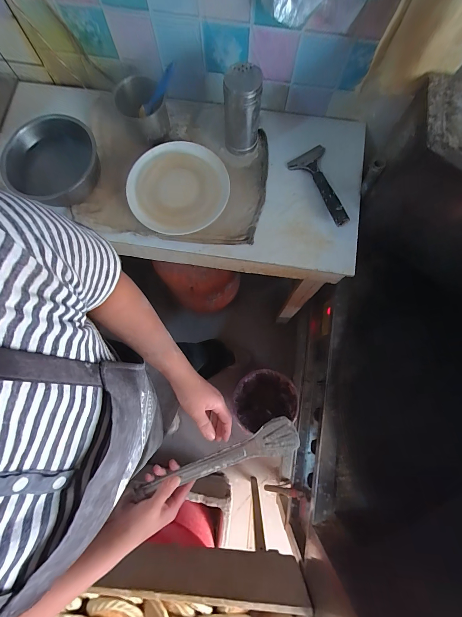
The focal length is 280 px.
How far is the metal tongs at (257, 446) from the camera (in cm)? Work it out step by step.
Edge pixels: (135, 500), (292, 423)
True size ≈ 27.1 cm
Size in pixels = √((292 − 135)² + (500 − 423)²) = 175 px
Distance from the camera = focal length × true size / size in pixels = 280 × 27.1 / 175 = 43.4 cm
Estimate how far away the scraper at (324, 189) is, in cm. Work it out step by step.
Edge pixels: (304, 152), (344, 224)
True size ≈ 18.7 cm
Size in pixels = √((344 − 304)² + (224 − 152)²) = 82 px
Distance from the camera = focal length × true size / size in pixels = 280 × 18.7 / 82 = 63.9 cm
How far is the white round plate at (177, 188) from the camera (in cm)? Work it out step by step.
Edge pixels: (125, 188), (230, 188)
True size ≈ 23.2 cm
Size in pixels = 230 − 125 = 105 px
Distance from the camera = focal length × true size / size in pixels = 280 × 23.2 / 105 = 61.9 cm
